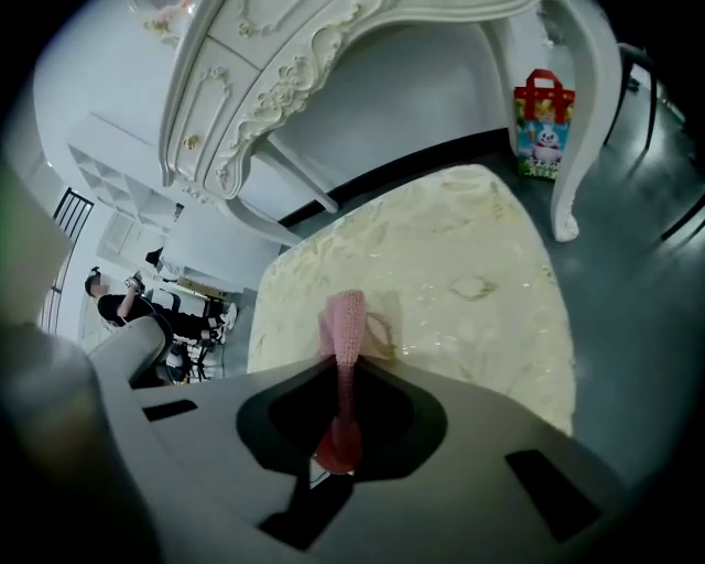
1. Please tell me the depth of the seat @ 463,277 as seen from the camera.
about 8.2 cm
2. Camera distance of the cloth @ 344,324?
about 10.3 cm
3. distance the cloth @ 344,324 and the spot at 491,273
about 9.1 cm
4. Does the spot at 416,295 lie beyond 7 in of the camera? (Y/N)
N
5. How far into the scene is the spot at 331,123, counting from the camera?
about 52.4 cm
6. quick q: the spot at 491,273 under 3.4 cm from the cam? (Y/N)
N
